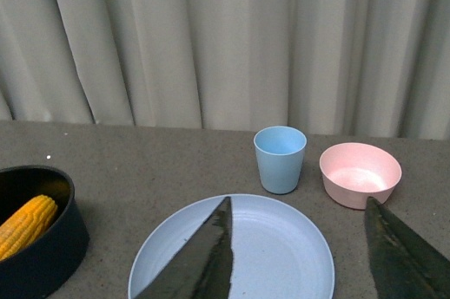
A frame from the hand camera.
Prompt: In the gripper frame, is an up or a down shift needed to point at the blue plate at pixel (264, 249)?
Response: Down.

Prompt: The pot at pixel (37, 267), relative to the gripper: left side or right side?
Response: Left.

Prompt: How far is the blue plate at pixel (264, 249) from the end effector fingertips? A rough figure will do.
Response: 14 inches.

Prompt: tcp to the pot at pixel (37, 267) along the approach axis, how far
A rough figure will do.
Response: 6 inches.

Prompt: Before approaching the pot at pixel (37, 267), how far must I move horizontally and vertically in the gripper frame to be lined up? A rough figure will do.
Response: 10 inches left, 9 inches down.

